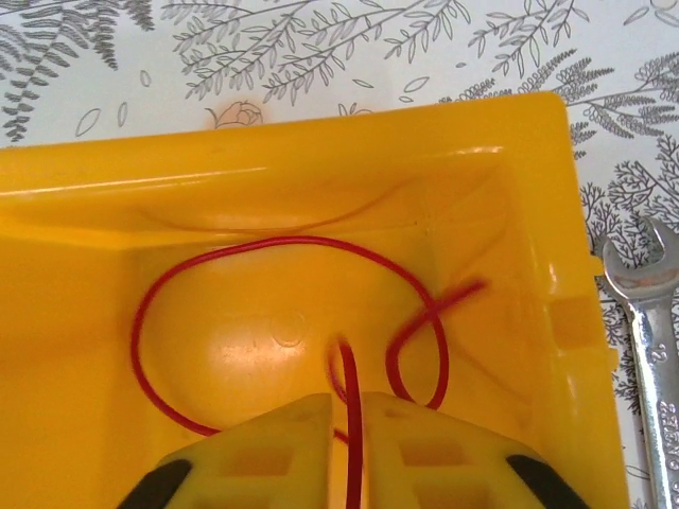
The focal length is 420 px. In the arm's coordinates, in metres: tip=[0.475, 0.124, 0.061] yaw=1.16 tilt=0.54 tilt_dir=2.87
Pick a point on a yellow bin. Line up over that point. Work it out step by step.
Yellow bin: at (229, 339)
Spot straight below the gripper: (357, 376)
Gap right in the image ≈ -0.042 m
Gap up in the image ≈ 0.012 m
Image right, in the arm's axes = (cos(yaw), sin(yaw)) = (cos(1.16), sin(1.16)) = (0.399, 0.917)
Image up, in the arm's axes = (-sin(yaw), cos(yaw)) = (-0.917, 0.399)
Move = gap right × image right + gap up × image up = -0.042 × (0.399, 0.917) + 0.012 × (-0.917, 0.399) = (-0.028, -0.034) m
Goal = tip + move = (0.475, 0.124) + (-0.028, -0.034) = (0.447, 0.090) m
Distance to move = √((-0.028)² + (-0.034)²) = 0.044 m
Lined up before the move (within 0.02 m)? 0.044 ≥ 0.02, so no
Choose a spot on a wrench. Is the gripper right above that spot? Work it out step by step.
Wrench: at (644, 291)
Spot straight below the gripper: (357, 376)
Gap right in the image ≈ 0.091 m
Gap up in the image ≈ 0.026 m
Image right, in the arm's axes = (cos(yaw), sin(yaw)) = (cos(1.16), sin(1.16)) = (0.399, 0.917)
Image up, in the arm's axes = (-sin(yaw), cos(yaw)) = (-0.917, 0.399)
Move = gap right × image right + gap up × image up = 0.091 × (0.399, 0.917) + 0.026 × (-0.917, 0.399) = (0.012, 0.094) m
Goal = tip + move = (0.475, 0.124) + (0.012, 0.094) = (0.487, 0.218) m
Distance to move = √(0.012² + 0.094²) = 0.095 m
Lined up (within 0.02 m)? 0.095 ≥ 0.02, so no
